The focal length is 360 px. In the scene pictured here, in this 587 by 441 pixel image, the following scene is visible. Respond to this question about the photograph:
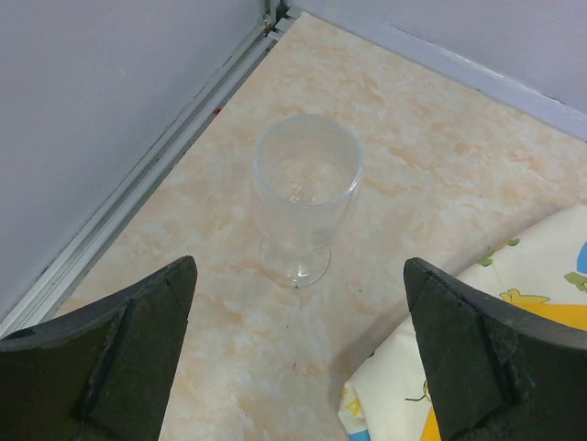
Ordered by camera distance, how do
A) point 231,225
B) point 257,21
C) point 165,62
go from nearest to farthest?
1. point 231,225
2. point 165,62
3. point 257,21

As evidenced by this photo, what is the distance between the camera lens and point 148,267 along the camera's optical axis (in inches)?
13.43

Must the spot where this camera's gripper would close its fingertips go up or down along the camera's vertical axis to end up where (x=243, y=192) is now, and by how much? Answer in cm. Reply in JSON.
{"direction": "up", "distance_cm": 4.9}

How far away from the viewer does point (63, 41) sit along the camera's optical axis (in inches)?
10.93

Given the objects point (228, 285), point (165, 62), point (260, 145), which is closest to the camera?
point (260, 145)

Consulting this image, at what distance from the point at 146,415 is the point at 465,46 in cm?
49.9

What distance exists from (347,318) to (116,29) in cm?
33.2

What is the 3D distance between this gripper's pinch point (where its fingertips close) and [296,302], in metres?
0.195

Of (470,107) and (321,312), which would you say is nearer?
(321,312)

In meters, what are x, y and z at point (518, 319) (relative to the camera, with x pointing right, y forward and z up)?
(0.052, 0.083, -0.023)

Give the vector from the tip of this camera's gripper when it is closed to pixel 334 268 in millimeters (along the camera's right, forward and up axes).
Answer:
(34, 200, -27)

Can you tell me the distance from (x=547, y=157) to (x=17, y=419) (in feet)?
1.630

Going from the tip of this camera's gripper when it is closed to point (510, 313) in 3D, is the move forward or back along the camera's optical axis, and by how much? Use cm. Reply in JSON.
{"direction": "back", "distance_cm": 6.1}

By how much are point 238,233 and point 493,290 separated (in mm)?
240

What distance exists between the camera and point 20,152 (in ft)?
0.953

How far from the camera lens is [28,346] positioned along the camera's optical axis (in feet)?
0.200

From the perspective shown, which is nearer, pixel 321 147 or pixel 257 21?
pixel 321 147

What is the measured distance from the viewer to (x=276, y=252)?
1.155ft

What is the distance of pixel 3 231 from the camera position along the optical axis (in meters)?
0.312

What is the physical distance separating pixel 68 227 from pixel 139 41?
7.95 inches

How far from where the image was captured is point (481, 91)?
0.443 meters

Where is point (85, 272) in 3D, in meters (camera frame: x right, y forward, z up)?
(-0.209, 0.350, -0.050)

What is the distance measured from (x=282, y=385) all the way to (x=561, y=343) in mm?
280

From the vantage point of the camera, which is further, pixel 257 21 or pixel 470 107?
pixel 257 21

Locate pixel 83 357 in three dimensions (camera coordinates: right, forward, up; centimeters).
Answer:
(-4.5, 7.4, -2.9)

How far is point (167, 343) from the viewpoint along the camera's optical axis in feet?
0.392

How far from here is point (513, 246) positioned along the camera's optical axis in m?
0.330
